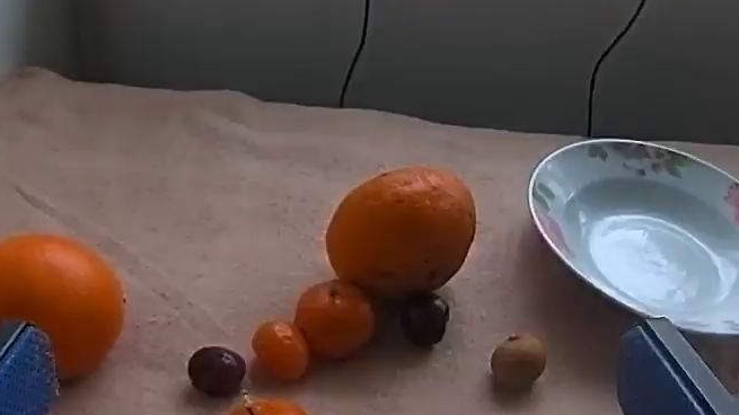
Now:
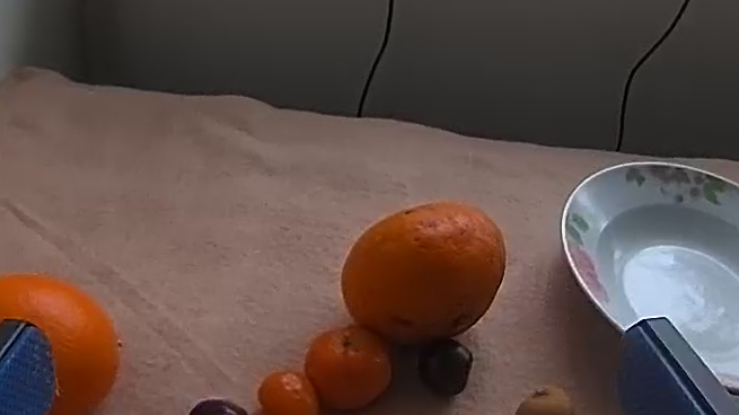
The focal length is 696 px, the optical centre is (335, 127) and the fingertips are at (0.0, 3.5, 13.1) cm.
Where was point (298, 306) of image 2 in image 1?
[288, 270]
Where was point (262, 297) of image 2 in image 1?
[255, 263]
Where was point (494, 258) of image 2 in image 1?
[465, 214]
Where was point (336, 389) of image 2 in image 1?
[325, 338]
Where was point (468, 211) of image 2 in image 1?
[440, 173]
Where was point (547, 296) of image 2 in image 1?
[518, 257]
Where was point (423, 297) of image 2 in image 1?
[401, 248]
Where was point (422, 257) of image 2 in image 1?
[398, 211]
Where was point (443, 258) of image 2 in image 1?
[418, 212]
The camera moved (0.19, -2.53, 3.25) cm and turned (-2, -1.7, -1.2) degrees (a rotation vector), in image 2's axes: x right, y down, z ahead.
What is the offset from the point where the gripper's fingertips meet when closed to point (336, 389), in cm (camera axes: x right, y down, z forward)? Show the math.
In image 1: (325, 338)
Lens distortion: too large to triangulate
Estimated depth ≈ 27.4 cm
Right of the camera ≈ 0.0 cm
Down from the camera ≈ 10.9 cm
Offset = (right, down, depth) - fingertips = (0.0, 10.9, 27.4) - (0.0, 3.5, 13.1) = (0.0, 7.4, 14.3) cm
Between the fingers? no
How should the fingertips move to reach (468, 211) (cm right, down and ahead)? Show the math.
In image 1: (440, 173)
Lens distortion: small
Without the rotation = (440, 173) rotated by (2, 1.7, 1.2) degrees = (460, 151)
Parallax in y = 151 - 211 = -60 px
Pixels from centre = 151 - 127 = 24 px
Depth = (focal length * move down - pixels from centre * move ahead) / parallax = (696 * (-2.53) - 24 * 3.25) / (-60) = (-1760.88 - 78) / (-60) = -1838.88 / (-60) = 30.6 cm
Right of the camera ≈ 6.0 cm
Down from the camera ≈ 3.8 cm
Offset = (right, down, depth) - fingertips = (6.0, 3.8, 30.6) - (0.0, 3.5, 13.1) = (6.0, 0.3, 17.5) cm
Between the fingers? no
